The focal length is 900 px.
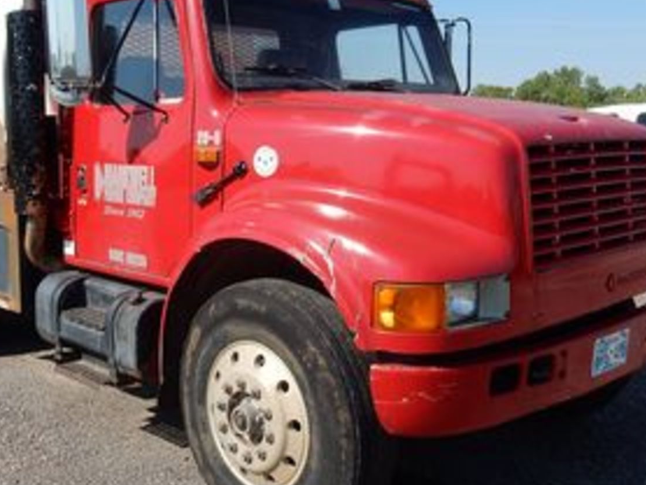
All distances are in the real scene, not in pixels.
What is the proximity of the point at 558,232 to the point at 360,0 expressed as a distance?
192 cm

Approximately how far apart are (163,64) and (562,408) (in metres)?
2.88

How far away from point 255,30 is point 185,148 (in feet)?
2.17

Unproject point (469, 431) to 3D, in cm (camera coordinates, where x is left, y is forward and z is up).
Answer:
(-55, 347, -72)

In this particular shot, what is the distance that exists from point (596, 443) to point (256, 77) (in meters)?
2.64

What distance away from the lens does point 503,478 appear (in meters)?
4.46

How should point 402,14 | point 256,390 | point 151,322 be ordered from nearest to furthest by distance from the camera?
point 256,390 < point 151,322 < point 402,14

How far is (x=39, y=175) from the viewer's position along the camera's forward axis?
16.6 feet

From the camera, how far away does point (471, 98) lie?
179 inches

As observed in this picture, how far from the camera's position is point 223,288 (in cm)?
410

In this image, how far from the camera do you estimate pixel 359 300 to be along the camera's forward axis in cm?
324

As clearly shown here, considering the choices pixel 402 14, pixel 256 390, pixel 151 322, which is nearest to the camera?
pixel 256 390

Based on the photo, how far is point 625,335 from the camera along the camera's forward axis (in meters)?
3.98

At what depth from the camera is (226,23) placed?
4.23 metres

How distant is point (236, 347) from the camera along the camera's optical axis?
3.79m

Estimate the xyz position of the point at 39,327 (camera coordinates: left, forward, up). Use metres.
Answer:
(1.63, 5.10, -0.49)

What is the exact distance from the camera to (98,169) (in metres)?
4.87

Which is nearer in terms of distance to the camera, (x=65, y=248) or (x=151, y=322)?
(x=151, y=322)

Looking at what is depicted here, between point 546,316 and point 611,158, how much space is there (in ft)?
2.97

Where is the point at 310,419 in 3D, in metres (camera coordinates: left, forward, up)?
(0.05, 3.50, -0.68)

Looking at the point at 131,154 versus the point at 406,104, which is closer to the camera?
the point at 406,104

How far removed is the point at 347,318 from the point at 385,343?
0.56ft

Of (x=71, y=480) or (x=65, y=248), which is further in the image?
(x=65, y=248)
